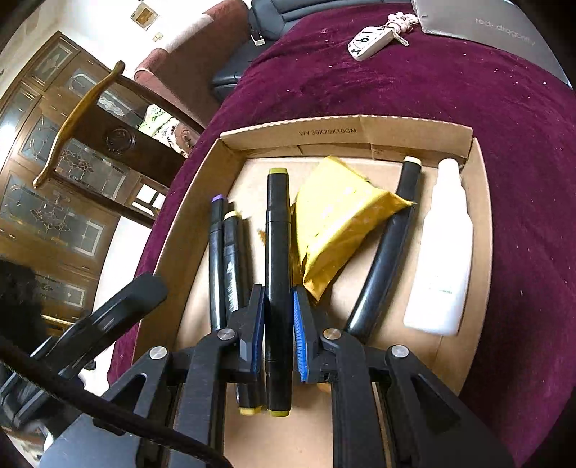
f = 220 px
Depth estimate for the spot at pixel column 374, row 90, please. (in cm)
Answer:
Maybe 16.2 centimeters.
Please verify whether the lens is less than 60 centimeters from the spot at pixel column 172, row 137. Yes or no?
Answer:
No
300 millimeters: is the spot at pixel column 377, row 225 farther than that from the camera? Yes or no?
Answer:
No
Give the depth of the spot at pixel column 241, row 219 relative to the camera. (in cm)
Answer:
The camera is 16.4 centimeters from the spot at pixel column 241, row 219.
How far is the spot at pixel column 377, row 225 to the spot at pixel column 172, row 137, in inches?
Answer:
I get 60.6 inches.
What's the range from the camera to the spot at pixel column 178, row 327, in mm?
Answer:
Close to 173 millimeters.
